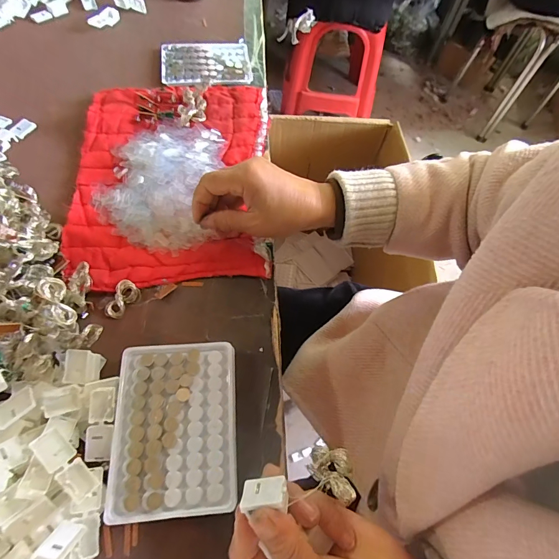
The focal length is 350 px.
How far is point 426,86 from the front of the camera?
168.2 cm

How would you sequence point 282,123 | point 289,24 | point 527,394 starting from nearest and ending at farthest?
point 527,394
point 282,123
point 289,24

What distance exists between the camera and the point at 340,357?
1.318 feet

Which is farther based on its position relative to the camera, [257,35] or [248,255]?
[257,35]

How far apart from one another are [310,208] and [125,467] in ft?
0.865

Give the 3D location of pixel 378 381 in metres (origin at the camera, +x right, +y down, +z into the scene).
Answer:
(0.107, 0.111, 0.382)

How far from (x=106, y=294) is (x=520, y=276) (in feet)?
1.132

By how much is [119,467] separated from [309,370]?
0.212m

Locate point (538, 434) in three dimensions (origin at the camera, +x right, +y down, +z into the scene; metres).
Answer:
(0.116, 0.070, 0.158)

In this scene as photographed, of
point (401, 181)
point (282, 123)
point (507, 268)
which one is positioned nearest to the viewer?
point (507, 268)

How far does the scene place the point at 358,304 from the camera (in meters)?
0.471

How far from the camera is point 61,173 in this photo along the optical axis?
412 mm

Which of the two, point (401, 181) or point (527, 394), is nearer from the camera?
point (527, 394)

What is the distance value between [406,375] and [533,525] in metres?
0.202

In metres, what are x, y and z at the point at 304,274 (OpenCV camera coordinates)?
(0.077, -0.016, 1.093)

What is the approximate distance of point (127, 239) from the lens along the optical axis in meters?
0.376

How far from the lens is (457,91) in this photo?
1801 millimetres

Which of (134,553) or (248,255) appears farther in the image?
(248,255)

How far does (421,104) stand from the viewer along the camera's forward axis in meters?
1.629

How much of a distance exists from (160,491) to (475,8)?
2.266m

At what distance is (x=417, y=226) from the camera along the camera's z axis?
351 mm

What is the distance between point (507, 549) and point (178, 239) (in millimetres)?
355

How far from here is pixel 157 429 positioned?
0.917 ft
